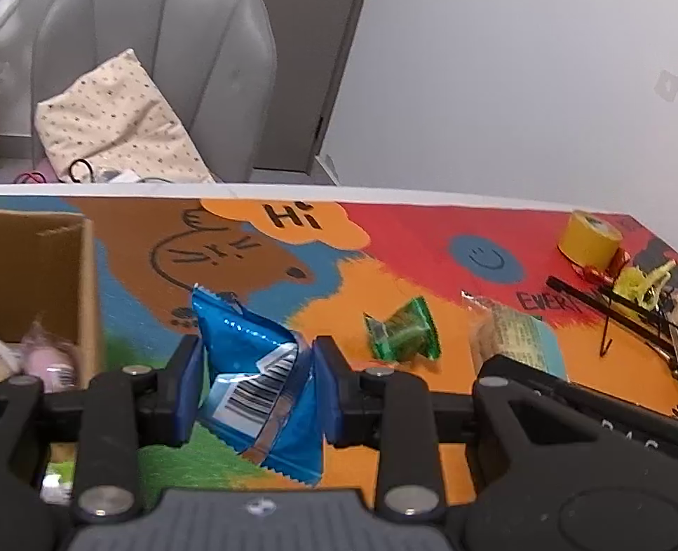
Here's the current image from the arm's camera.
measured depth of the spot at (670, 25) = 82 centimetres
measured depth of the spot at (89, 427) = 8 centimetres
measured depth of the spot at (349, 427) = 10 centimetres
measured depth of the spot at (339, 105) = 207 centimetres
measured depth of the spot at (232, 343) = 15 centimetres
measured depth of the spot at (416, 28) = 159 centimetres
